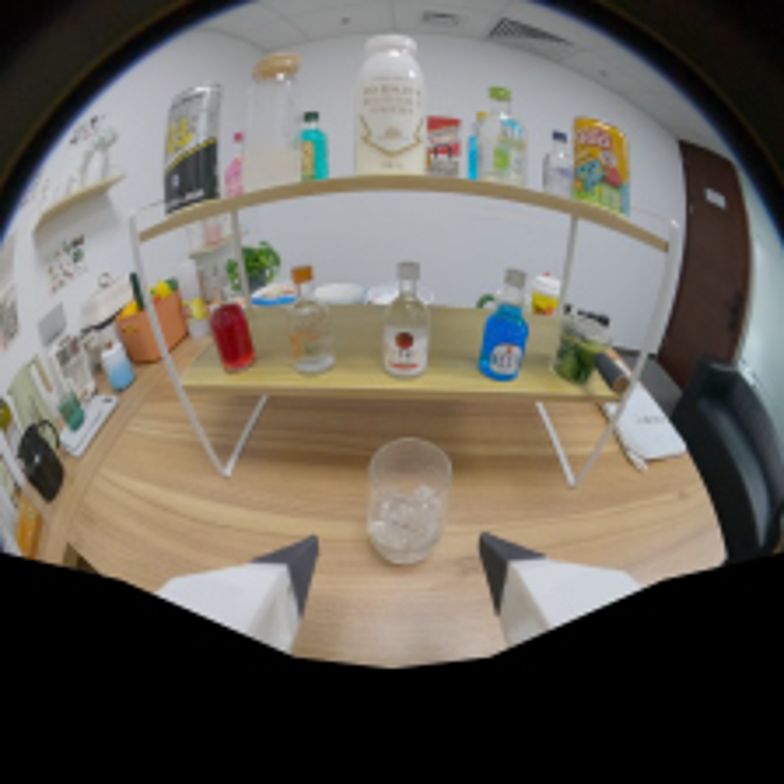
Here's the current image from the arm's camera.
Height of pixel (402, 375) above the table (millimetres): 165
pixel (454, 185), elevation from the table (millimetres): 323
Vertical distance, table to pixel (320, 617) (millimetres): 0
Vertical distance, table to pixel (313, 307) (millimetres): 223
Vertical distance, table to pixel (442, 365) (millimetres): 160
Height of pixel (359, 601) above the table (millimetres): 0
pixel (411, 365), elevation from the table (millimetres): 175
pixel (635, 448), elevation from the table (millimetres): 21
